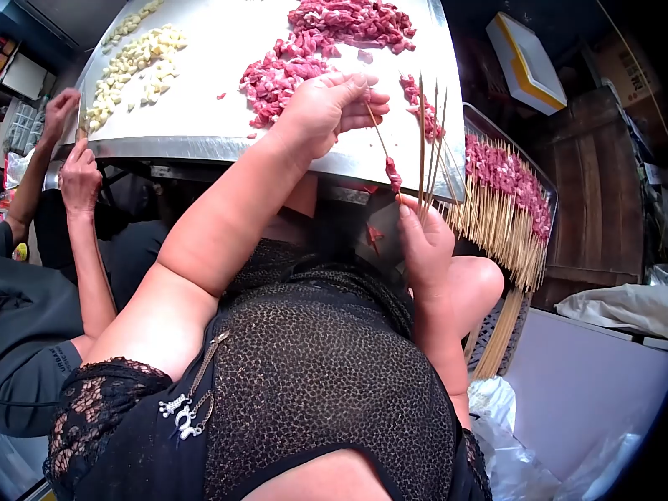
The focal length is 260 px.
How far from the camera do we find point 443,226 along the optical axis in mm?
292

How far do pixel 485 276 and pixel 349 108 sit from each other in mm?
367

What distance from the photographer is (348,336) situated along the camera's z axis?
243 millimetres

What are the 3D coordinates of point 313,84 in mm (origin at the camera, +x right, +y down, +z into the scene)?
(-17, -173, 228)

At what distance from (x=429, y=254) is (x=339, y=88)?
0.209 m

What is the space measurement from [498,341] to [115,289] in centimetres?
99.2

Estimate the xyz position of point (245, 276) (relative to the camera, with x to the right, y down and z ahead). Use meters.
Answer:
(-0.138, 0.042, 0.387)

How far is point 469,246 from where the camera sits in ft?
1.825

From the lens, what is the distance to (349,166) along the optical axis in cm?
33.7

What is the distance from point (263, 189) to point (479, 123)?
0.755 m

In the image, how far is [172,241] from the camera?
23.7 centimetres

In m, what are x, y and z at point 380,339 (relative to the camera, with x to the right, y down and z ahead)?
(0.050, 0.094, 0.257)

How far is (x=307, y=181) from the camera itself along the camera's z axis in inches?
16.12

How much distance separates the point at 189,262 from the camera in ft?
0.762

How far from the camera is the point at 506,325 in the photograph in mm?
663

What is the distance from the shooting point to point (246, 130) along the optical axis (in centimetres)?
32.4

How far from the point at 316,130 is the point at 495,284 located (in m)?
0.415
